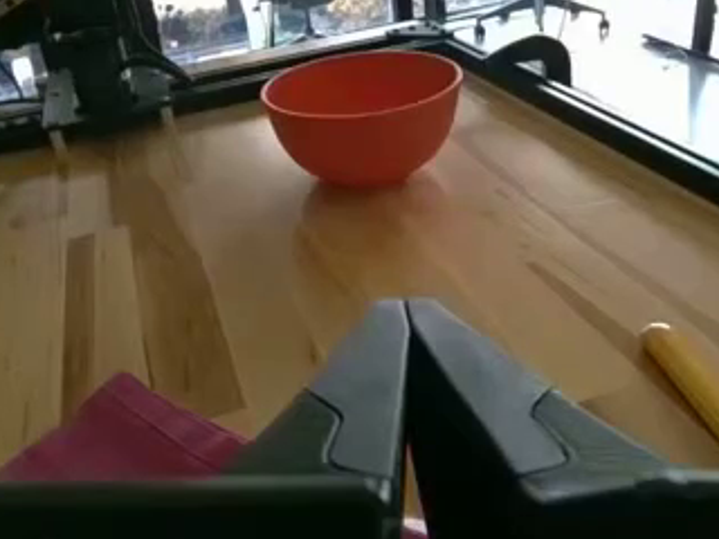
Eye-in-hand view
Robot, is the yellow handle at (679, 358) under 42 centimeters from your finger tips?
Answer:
yep
